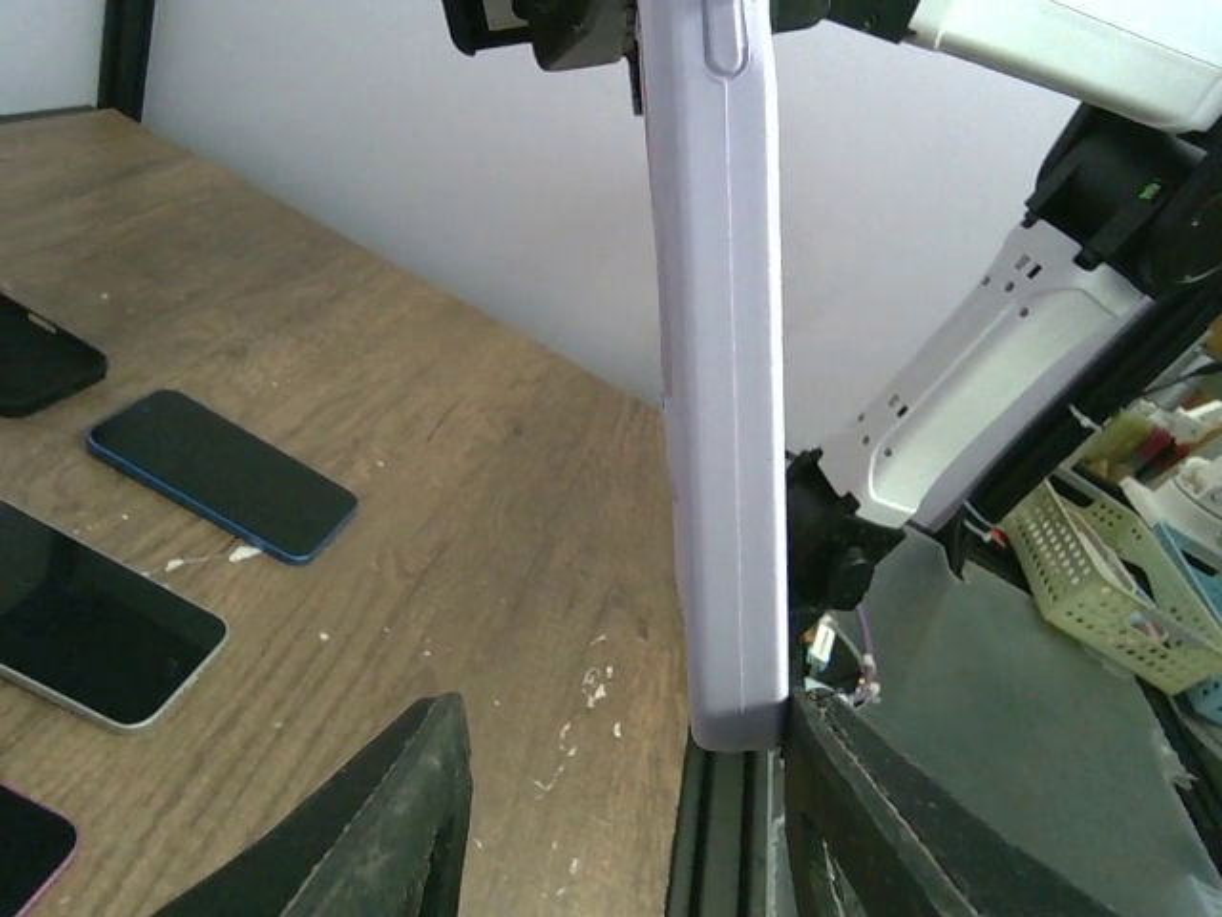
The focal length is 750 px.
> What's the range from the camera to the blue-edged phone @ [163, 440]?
44.9 centimetres
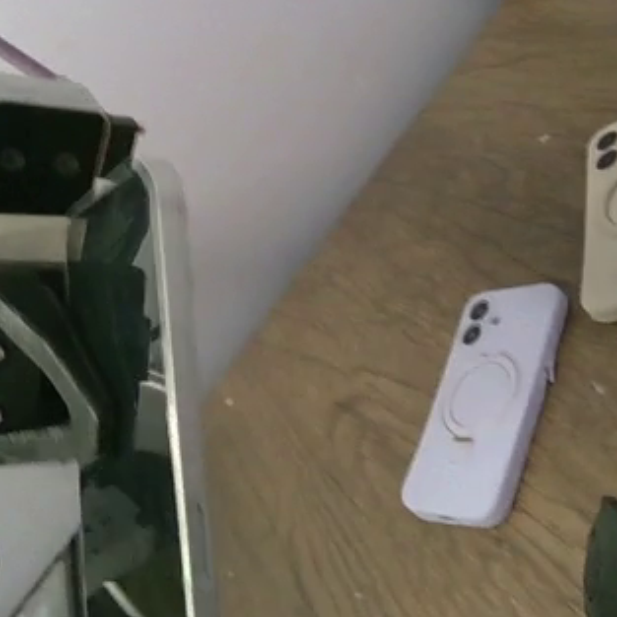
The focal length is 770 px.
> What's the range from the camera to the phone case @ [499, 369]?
45.9 centimetres
